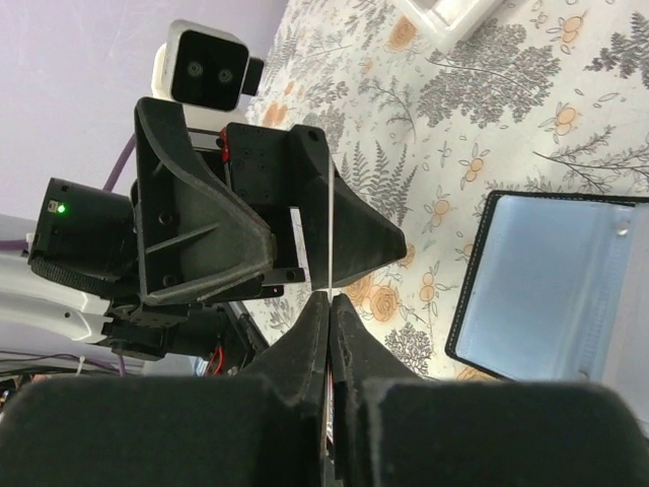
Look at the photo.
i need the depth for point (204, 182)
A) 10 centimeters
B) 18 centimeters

B)

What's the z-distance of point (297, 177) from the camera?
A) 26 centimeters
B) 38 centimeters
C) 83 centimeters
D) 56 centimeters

A)

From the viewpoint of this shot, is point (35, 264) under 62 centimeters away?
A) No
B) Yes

B)

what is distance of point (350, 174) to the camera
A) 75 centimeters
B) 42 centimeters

B)

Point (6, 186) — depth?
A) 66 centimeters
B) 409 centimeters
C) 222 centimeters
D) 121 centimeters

A)

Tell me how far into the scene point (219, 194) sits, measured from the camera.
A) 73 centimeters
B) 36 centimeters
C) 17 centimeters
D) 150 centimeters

C)

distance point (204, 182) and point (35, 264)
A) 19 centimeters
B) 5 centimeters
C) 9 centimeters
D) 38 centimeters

A)

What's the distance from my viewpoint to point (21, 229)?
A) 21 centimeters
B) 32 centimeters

B)

